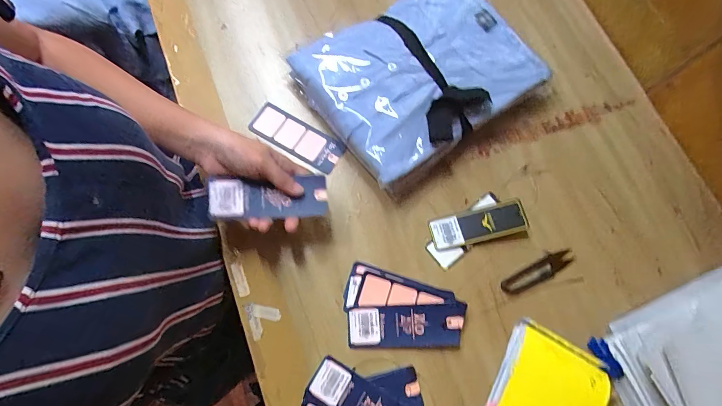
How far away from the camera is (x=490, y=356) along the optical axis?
1.282 ft

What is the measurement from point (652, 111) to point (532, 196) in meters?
0.23

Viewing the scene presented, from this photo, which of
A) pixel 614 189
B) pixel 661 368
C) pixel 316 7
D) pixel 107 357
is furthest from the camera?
pixel 316 7

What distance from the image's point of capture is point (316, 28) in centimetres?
50.7

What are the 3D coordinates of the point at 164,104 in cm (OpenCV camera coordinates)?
(-20.1, -10.0, 36.2)

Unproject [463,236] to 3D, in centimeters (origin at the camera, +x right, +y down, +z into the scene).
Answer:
(12.1, 4.0, 42.2)

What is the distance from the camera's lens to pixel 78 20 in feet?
1.78

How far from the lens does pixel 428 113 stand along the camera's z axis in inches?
16.14

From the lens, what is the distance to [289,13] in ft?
1.69

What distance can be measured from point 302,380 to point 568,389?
0.898 feet

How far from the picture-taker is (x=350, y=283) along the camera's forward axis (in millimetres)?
399

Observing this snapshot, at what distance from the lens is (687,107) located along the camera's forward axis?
0.47 meters

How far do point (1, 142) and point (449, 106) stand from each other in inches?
14.89

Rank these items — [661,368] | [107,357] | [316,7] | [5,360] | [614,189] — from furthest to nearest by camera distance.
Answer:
1. [316,7]
2. [614,189]
3. [661,368]
4. [107,357]
5. [5,360]

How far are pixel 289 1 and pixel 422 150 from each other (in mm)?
311

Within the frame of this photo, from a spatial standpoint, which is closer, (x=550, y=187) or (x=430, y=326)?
(x=430, y=326)

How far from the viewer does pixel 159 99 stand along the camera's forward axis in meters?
0.36

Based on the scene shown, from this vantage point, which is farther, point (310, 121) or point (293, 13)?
point (293, 13)

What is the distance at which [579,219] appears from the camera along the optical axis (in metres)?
0.44

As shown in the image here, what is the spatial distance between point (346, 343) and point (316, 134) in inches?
9.86

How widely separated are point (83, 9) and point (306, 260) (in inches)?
20.56

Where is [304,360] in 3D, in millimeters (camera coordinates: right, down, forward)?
(-60, 166, 375)

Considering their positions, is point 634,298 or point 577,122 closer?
point 634,298
